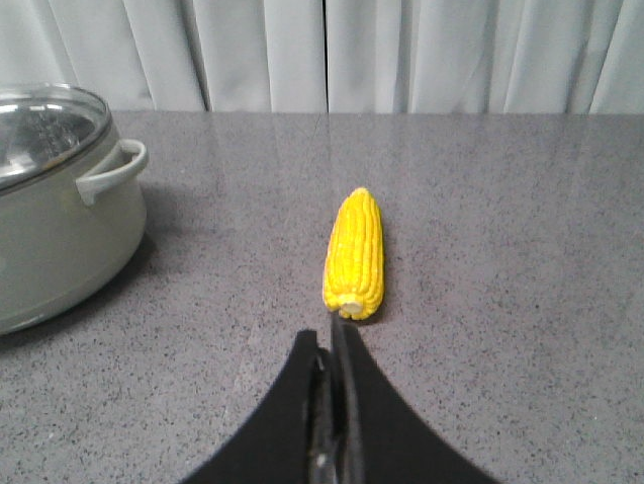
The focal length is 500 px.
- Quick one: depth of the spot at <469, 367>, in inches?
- 15.1 inches
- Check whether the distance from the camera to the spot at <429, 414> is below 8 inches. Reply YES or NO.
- NO
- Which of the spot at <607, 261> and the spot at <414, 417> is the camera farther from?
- The spot at <607, 261>
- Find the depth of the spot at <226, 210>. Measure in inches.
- 22.5 inches
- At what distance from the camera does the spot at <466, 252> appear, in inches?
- 19.4 inches
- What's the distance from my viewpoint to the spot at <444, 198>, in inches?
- 22.5 inches
